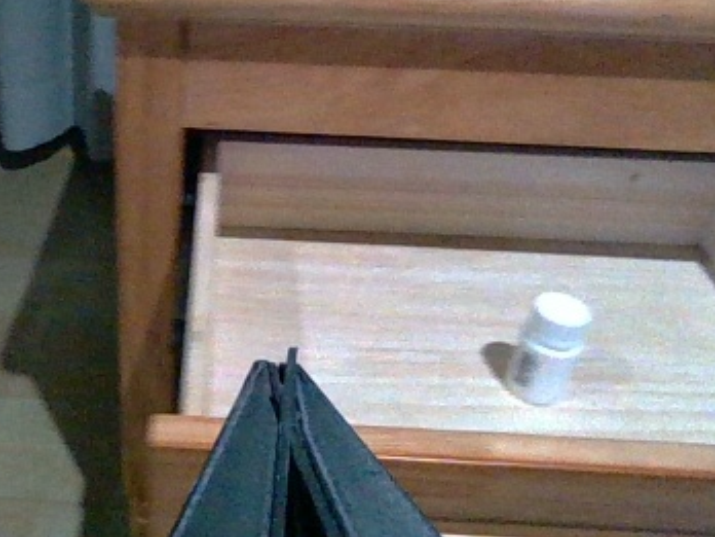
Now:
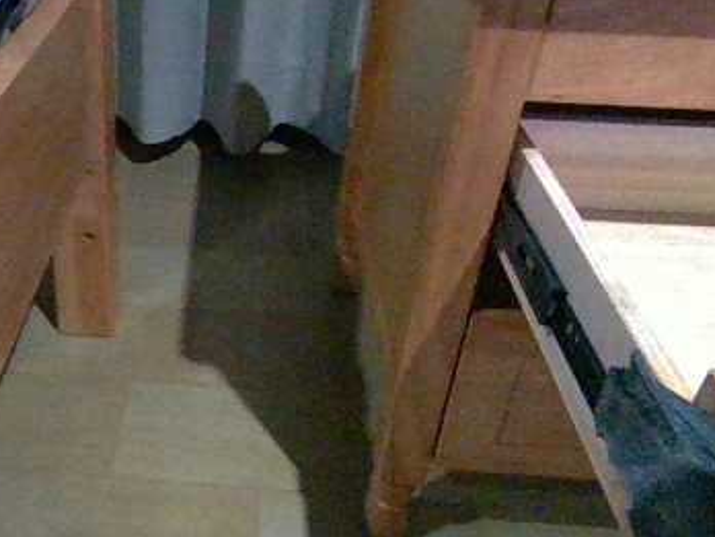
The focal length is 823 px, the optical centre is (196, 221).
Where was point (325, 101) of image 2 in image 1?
hidden
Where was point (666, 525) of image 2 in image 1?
on the gripper
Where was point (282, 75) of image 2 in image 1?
hidden
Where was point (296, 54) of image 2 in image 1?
hidden
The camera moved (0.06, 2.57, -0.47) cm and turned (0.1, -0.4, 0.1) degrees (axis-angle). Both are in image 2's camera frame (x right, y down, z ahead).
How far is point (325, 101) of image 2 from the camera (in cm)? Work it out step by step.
Same point in image 1: hidden, so can't triangulate
Depth by eye: about 113.8 cm
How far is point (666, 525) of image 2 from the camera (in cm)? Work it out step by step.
Same point in image 1: it moves with the camera, so can't triangulate
Depth by eye: about 8.8 cm
